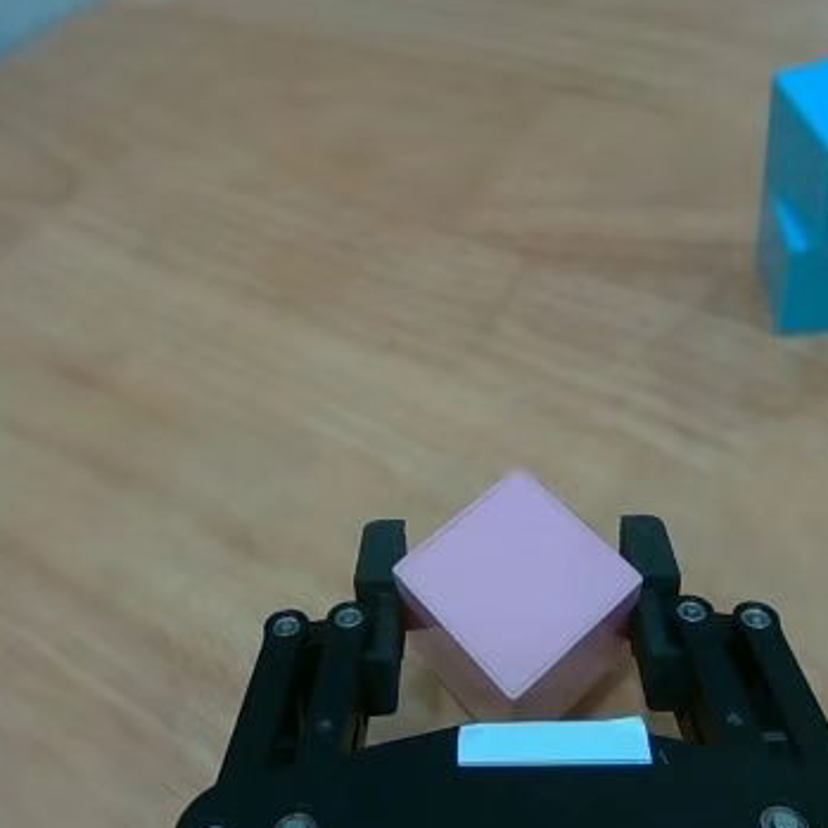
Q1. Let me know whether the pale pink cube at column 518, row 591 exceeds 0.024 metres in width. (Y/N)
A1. Y

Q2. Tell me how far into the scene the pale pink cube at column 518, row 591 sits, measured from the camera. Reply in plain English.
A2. The estimated depth of the pale pink cube at column 518, row 591 from the camera is 15.4 centimetres.

